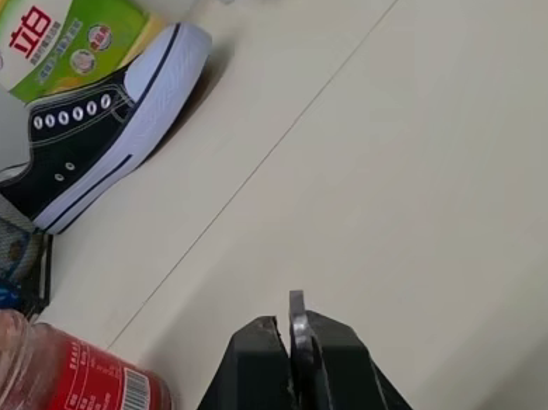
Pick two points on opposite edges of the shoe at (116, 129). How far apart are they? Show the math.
Real span ≈ 7.6 cm
Edge pixels: (81, 88), (142, 159)
Span in pixels = sqrt((142 - 81)^2 + (159 - 88)^2) = 94 px
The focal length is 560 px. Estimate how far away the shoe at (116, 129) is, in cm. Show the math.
Distance = focal length * real span / span in pixels = 560 * 7.6 / 94 = 45.3 cm
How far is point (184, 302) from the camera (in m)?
0.281
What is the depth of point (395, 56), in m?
0.245
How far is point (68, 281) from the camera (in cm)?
45.9
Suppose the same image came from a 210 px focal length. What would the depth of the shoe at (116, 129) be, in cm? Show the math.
Distance = focal length * real span / span in pixels = 210 * 7.6 / 94 = 17.0 cm
